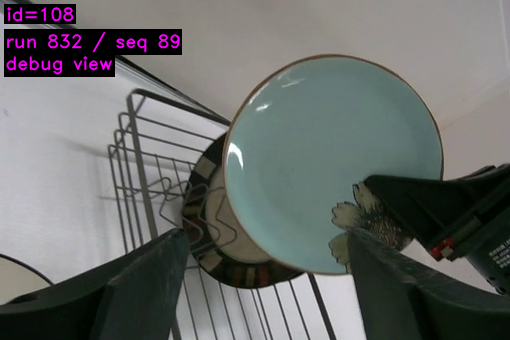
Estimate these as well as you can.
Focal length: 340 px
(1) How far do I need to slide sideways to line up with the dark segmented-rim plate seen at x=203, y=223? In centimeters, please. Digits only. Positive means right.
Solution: -10
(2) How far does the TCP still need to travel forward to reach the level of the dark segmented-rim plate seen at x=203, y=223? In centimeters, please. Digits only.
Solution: 19
